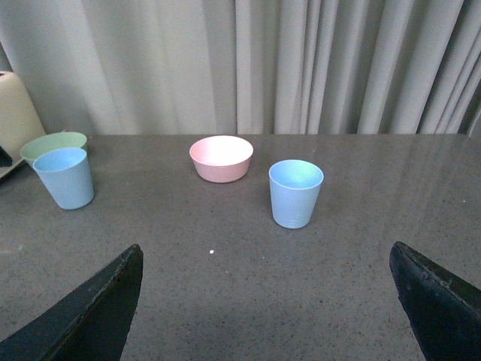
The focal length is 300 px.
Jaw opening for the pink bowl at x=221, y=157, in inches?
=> 4.6in
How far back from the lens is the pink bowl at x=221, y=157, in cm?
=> 63.9cm
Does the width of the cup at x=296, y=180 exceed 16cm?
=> no
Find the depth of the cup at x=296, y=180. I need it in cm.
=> 47.3cm
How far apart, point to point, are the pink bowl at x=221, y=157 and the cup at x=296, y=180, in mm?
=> 216mm
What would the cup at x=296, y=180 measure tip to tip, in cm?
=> 10.6cm
